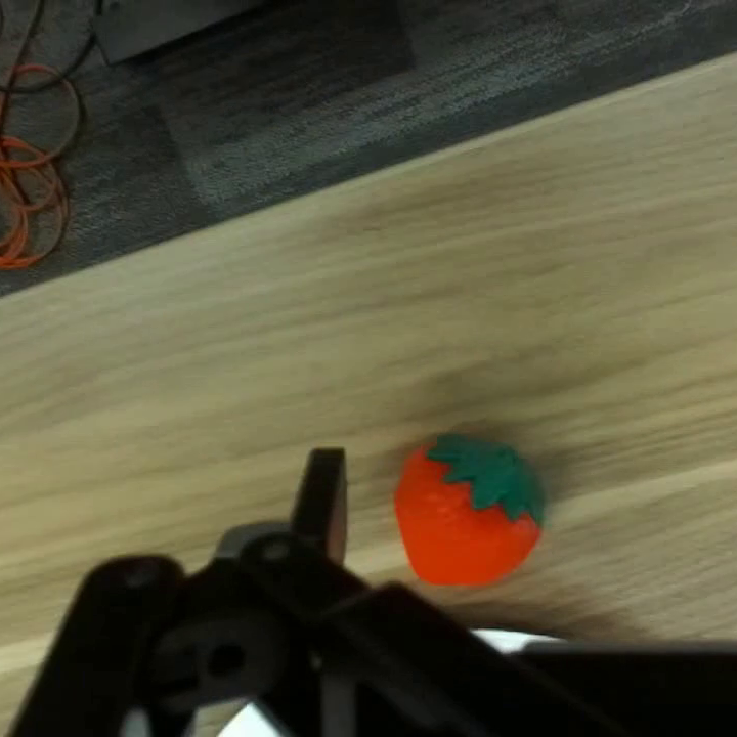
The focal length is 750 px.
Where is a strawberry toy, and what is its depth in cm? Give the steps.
Position in the image: (460, 521)
Endpoints: (394, 510), (544, 510)
Size in the image = 544 - 394 = 150 px
Real size ~ 4.5 cm
Depth = focal length * real size / size in the image = 750 * 4.5 / 150 = 22.5 cm
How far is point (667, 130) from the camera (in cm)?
21.7
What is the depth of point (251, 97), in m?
1.232
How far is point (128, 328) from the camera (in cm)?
23.9
